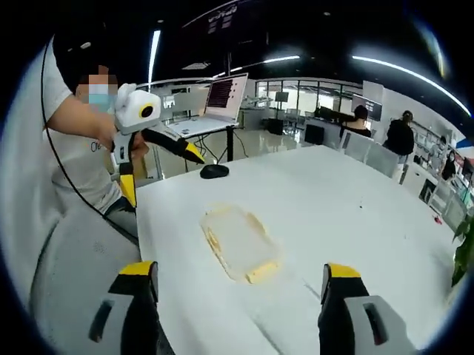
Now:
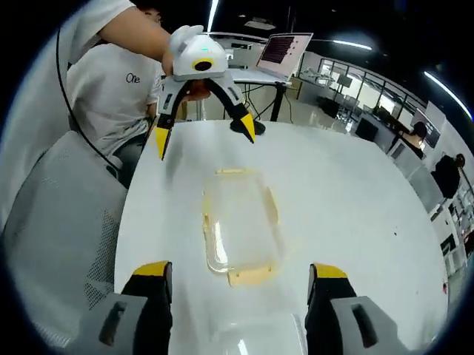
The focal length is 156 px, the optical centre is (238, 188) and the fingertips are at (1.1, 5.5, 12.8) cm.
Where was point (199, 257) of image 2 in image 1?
[219, 271]
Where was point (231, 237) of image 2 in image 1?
[236, 252]
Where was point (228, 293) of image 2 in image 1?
[249, 289]
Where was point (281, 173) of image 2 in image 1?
[253, 199]
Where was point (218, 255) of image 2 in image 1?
[232, 266]
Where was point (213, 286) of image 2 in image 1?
[236, 287]
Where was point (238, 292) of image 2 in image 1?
[257, 286]
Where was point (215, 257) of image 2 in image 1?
[231, 268]
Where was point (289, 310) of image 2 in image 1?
[301, 284]
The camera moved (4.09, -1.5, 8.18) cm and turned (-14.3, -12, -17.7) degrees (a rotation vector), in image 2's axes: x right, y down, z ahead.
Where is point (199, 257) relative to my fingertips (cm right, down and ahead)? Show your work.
In image 1: (219, 271)
Lens distortion: noticeable, but triangulation still works here
Without the rotation = (219, 271) rotated by (14.3, 12, 17.7) degrees = (235, 222)
Shift in x = 235 − 199 = 36 px
Pixels from centre = 235 − 238 = -3 px
Depth = (focal length × move right − pixels from centre × move ahead) / shift = (156 × 4.09 − (-3) × 8.18) / 36 = (638.04 − (-24.54)) / 36 = 662.58 / 36 = 18.4 cm
Right of the camera ≈ -5.0 cm
Down from the camera ≈ 8.9 cm
From the fingertips = (right, down, depth) − fingertips = (-5.0, 8.9, 18.4) − (1.1, 5.5, 12.8) = (-6.1, 3.4, 5.6) cm
Would closing now pinch that exact spot? no
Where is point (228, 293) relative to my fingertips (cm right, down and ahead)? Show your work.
In image 1: (249, 289)
Lens distortion: noticeable, but triangulation still works here
Without the rotation = (249, 289) rotated by (14.3, 12, 17.7) degrees = (256, 246)
Shift in y = 246 − 293 = -47 px
Pixels from centre = 246 − 188 = 58 px
Depth = (focal length × move down − pixels from centre × move ahead) / shift = (156 × (-1.5) − 58 × 8.18) / (-47) = (-234 − 474.44) / (-47) = -708.44 / (-47) = 15.1 cm
Right of the camera ≈ -1.1 cm
Down from the camera ≈ 12.2 cm
From the fingertips = (right, down, depth) − fingertips = (-1.1, 12.2, 15.1) − (1.1, 5.5, 12.8) = (-2.2, 6.7, 2.3) cm
Would closing now pinch that exact spot? no
